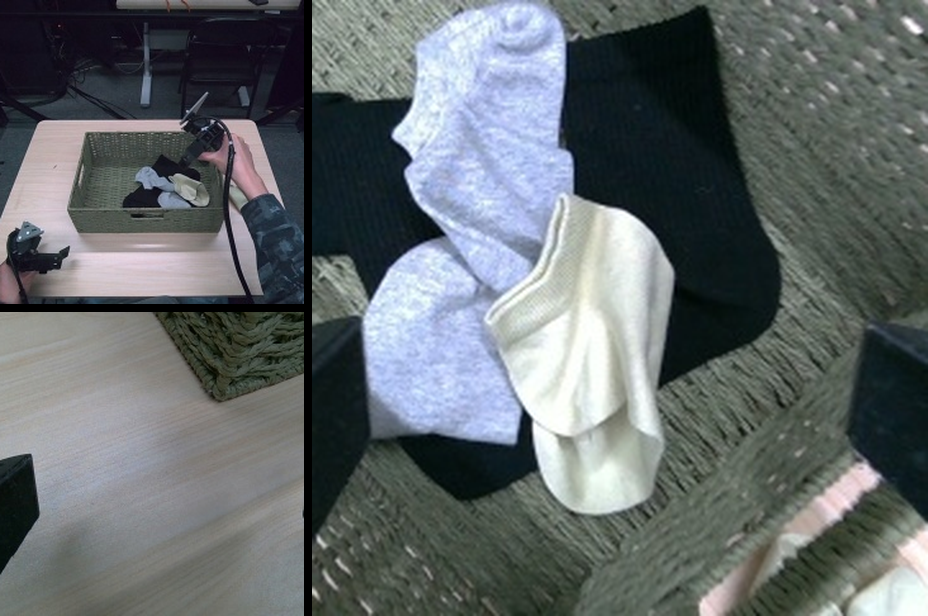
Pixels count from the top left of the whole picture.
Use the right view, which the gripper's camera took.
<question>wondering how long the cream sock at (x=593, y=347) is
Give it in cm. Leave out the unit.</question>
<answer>12.7</answer>
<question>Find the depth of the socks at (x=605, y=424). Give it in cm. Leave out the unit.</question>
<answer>23.3</answer>
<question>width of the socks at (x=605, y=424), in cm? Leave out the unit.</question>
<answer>6.6</answer>
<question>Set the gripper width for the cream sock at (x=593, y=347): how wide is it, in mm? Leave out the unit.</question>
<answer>67</answer>
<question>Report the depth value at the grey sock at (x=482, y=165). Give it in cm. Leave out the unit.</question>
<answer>22.9</answer>
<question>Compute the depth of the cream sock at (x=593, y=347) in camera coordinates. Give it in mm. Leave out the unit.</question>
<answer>223</answer>
